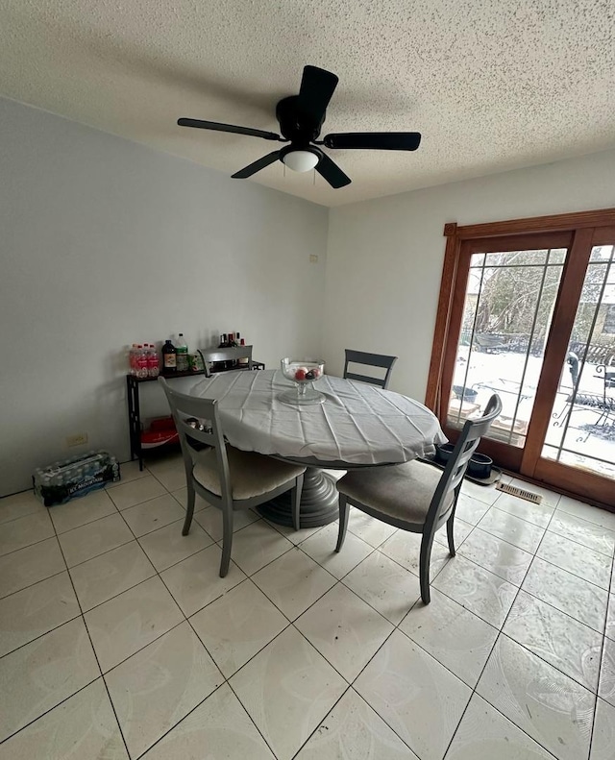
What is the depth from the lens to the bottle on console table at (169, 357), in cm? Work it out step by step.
Edges: (168, 339), (169, 375)
True size across the view ≈ 28.1 cm
Size in the image = √((169 - 168)² + (375 - 339)²) = 36 px
Focal length ≈ 320 px
Depth = focal length · true size / size in the image = 320 · 28.1 / 36 = 249.8 cm
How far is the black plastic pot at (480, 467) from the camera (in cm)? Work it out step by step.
Edges: (483, 454), (476, 478)
True size across the view ≈ 20.6 cm
Size in the image = √((483 - 476)² + (478 - 454)²) = 25 px
Depth = focal length · true size / size in the image = 320 · 20.6 / 25 = 263.7 cm
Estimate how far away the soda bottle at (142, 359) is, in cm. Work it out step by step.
Edges: (142, 345), (142, 377)
True size across the view ≈ 24.8 cm
Size in the image = 377 - 345 = 32 px
Depth = focal length · true size / size in the image = 320 · 24.8 / 32 = 248.0 cm
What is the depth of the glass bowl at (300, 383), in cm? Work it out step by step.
Edges: (277, 396), (324, 396)
True size across the view ≈ 27.2 cm
Size in the image = 324 - 277 = 47 px
Depth = focal length · true size / size in the image = 320 · 27.2 / 47 = 185.2 cm
